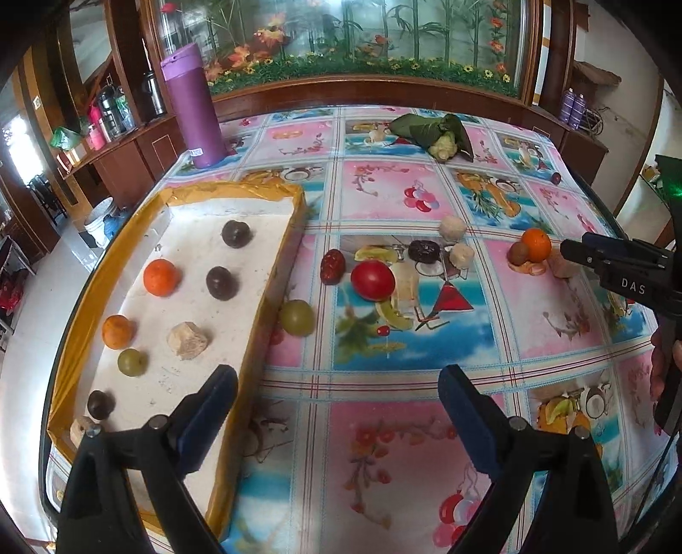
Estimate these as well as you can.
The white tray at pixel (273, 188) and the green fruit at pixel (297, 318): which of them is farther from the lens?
white tray

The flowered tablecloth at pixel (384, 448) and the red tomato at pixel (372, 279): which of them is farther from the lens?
red tomato

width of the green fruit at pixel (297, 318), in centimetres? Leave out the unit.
2.6

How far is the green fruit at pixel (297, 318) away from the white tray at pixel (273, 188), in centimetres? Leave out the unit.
13.6

